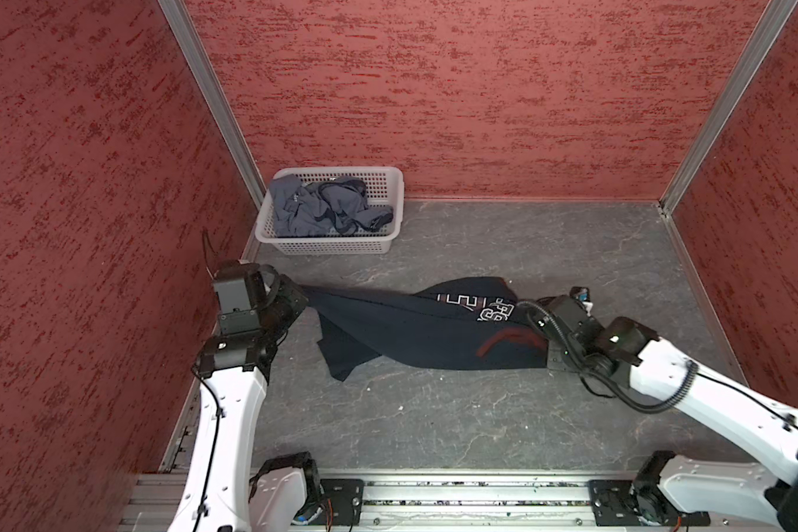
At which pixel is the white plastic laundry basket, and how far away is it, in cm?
(384, 186), 120.4 cm
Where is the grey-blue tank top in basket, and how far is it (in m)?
(299, 206), 1.108 m
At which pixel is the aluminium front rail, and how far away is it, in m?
(410, 504), 0.764 m
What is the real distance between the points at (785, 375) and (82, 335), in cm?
125.5
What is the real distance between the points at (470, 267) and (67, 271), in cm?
77.4
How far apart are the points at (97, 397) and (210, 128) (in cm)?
61.7
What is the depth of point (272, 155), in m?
1.15
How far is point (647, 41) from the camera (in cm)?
91.9
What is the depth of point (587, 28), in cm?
88.8
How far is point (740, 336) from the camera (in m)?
0.98
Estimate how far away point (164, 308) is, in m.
0.84
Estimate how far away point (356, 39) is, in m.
0.90
